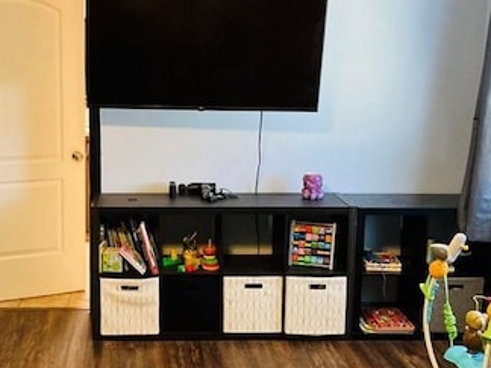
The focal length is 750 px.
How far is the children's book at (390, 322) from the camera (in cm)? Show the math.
Edge pixels: (358, 323), (414, 323)
Physical size ≈ 30.1 cm
Apparent size = 414 - 358 = 56 px
Distance = focal length · physical size / apparent size = 750 · 30.1 / 56 = 403.1 cm
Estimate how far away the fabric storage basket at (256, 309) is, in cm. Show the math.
Edge pixels: (222, 305), (282, 305)
Physical size ≈ 32.1 cm
Apparent size = 282 - 222 = 60 px
Distance = focal length · physical size / apparent size = 750 · 32.1 / 60 = 401.2 cm
